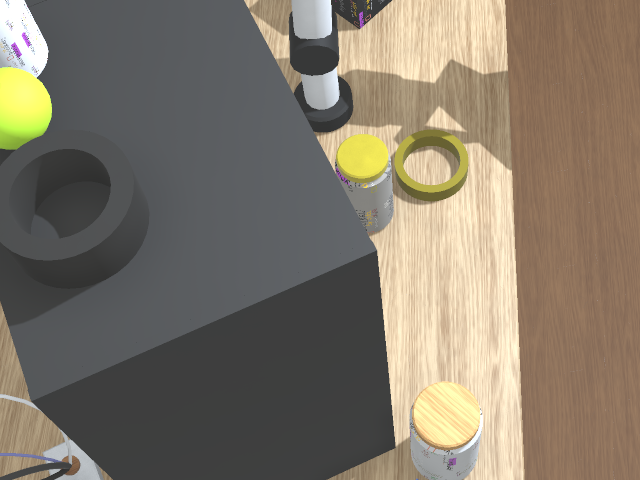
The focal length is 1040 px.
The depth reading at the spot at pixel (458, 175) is 136 centimeters.
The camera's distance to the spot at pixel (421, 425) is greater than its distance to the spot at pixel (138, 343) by 34 centimeters.
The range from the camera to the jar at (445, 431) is 108 centimeters.
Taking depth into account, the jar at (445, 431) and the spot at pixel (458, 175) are 40 centimeters apart.
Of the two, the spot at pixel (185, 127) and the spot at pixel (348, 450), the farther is the spot at pixel (348, 450).
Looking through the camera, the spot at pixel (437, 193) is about 136 centimeters away.
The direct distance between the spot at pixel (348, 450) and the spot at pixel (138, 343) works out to 47 centimeters.
